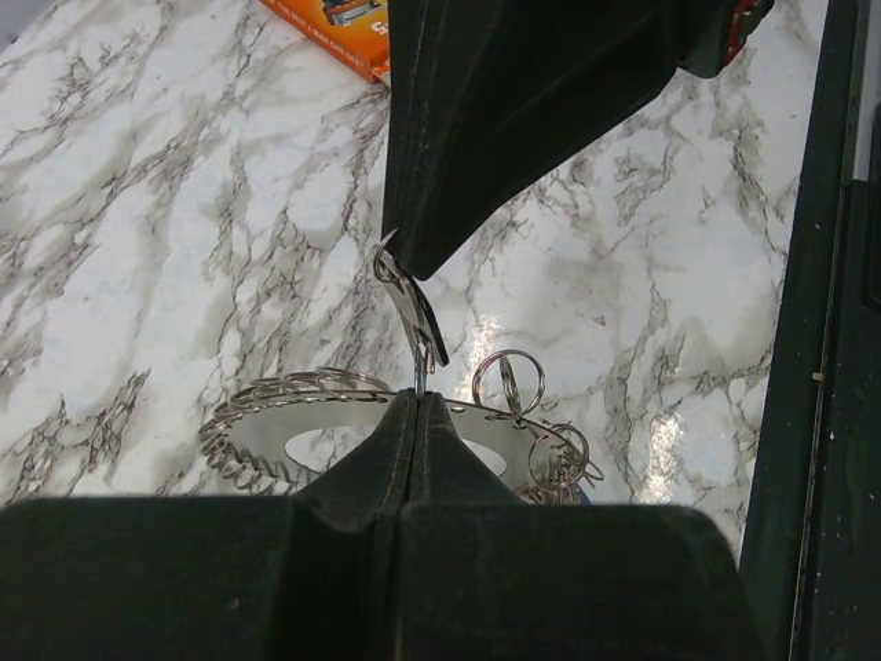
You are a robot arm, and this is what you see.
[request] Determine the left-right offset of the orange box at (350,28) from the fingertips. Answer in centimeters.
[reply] Left by 7.5 centimeters
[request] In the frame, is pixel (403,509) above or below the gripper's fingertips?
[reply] Below
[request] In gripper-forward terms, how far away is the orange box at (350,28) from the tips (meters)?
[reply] About 0.423 meters
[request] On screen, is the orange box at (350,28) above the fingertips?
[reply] Yes
